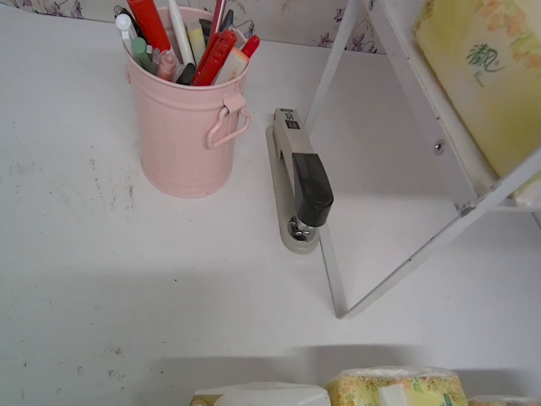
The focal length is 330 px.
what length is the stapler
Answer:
14.6 centimetres
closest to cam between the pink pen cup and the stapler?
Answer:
The pink pen cup
